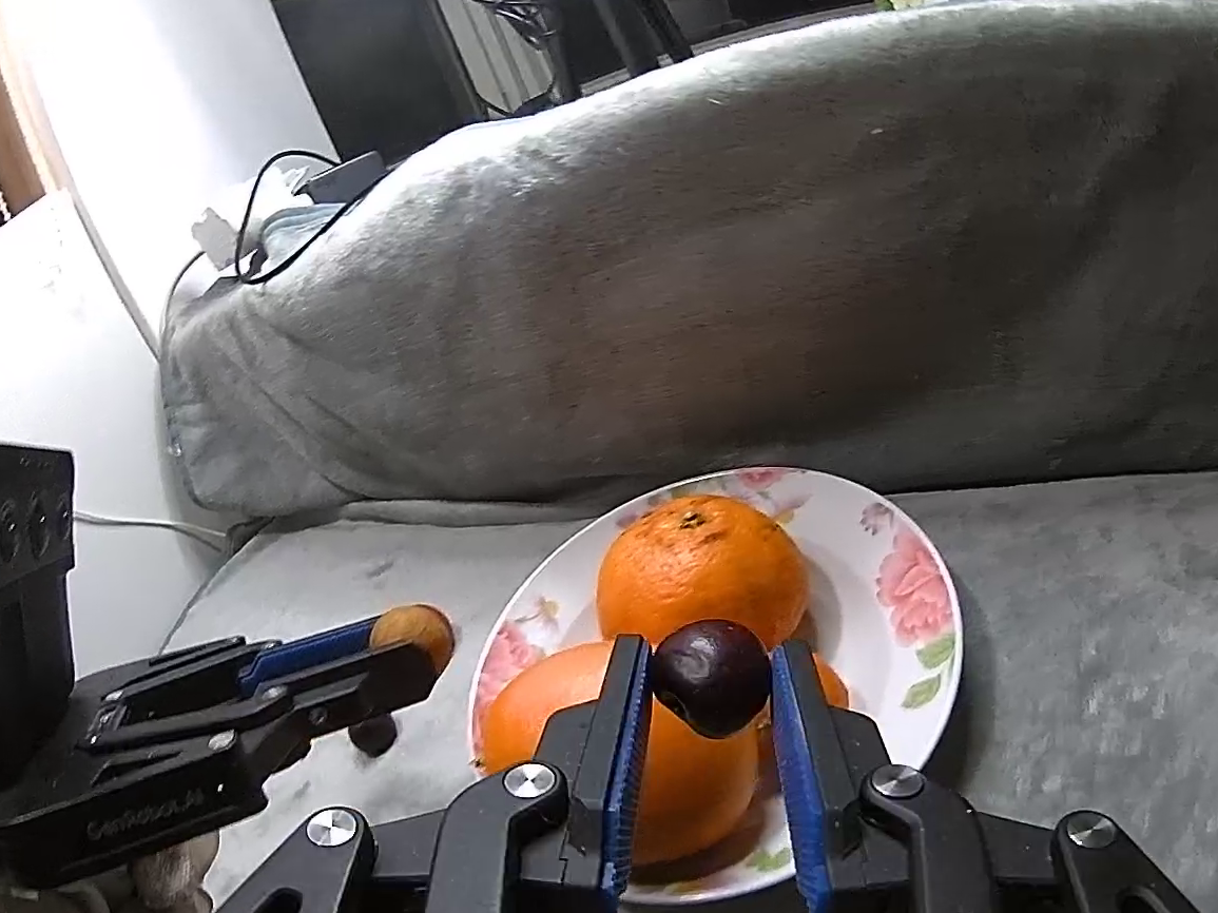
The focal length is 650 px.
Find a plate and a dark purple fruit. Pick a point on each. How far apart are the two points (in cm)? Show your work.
Plate: at (884, 619), depth ≈ 21.4 cm
Dark purple fruit: at (708, 666), depth ≈ 12.0 cm
Gap in the image plane ≈ 6.2 cm
Depth gap = 21.4 - 12.0 = 9.4 cm
Total distance = √(gap in the image plane² + depth gap²) = √(6.2² + 9.4²) = 11.3 cm
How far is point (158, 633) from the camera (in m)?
0.412
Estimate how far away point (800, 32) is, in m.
0.185
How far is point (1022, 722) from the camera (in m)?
0.182
